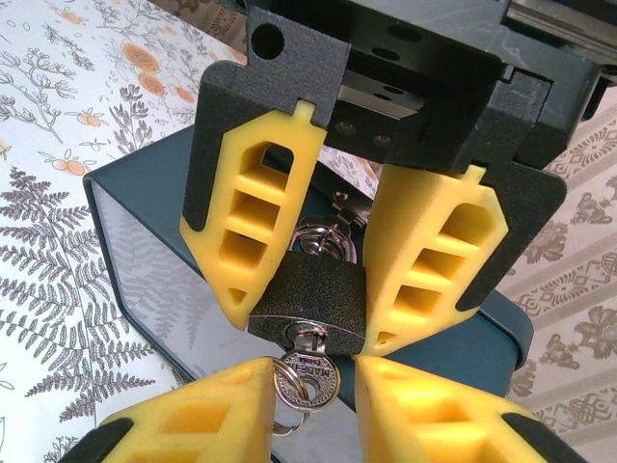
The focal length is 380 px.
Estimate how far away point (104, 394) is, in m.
0.20
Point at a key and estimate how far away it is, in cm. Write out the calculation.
Pixel: (309, 361)
Opposite edges: (282, 357), (340, 386)
Size in the image = sqrt((340 - 282)^2 + (386 - 357)^2) = 65 px
Physical size: about 1.7 cm
Distance = focal length * physical size / size in the image = 380 * 1.7 / 65 = 9.9 cm
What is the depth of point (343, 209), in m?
0.14
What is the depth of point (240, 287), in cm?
9.6
